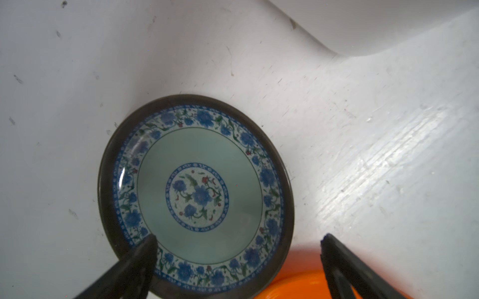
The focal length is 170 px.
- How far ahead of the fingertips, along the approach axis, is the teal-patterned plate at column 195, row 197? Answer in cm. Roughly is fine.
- 4cm
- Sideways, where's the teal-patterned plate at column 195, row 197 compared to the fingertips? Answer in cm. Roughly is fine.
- Left 3cm
